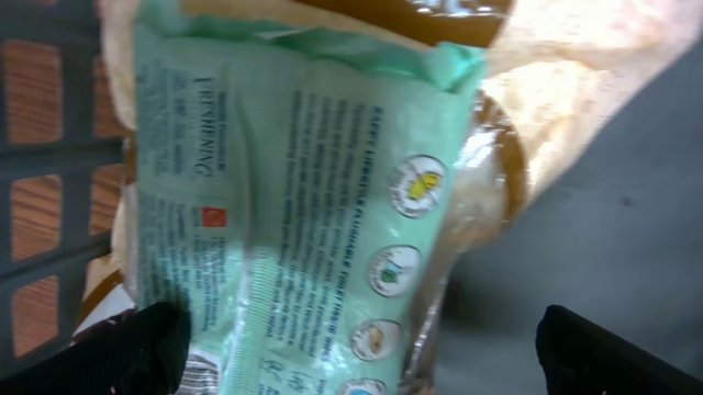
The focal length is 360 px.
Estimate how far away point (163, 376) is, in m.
0.085
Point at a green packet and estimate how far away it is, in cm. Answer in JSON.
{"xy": [303, 122], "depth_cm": 7.4}
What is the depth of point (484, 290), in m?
0.136
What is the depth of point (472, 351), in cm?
14.4
